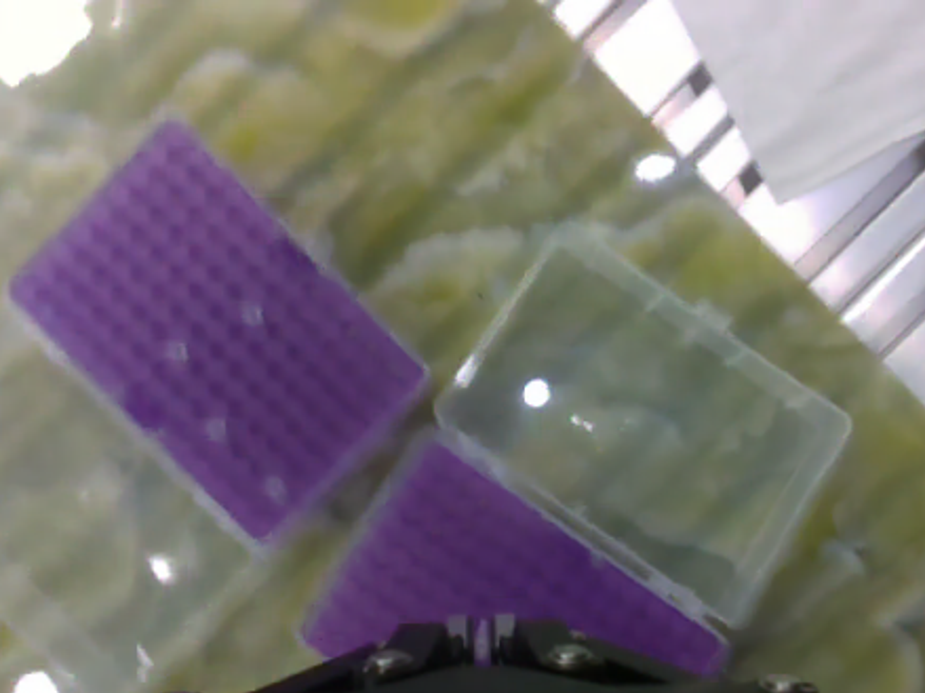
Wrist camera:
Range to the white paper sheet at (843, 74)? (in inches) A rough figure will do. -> 14 in from the camera.
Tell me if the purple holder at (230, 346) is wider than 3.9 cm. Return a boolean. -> True
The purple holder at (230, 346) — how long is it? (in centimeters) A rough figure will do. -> Best guess, 12 cm.
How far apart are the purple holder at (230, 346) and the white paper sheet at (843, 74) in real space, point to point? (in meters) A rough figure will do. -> 0.25 m or so.
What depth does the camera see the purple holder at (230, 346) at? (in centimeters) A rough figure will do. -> It's 32 cm away.
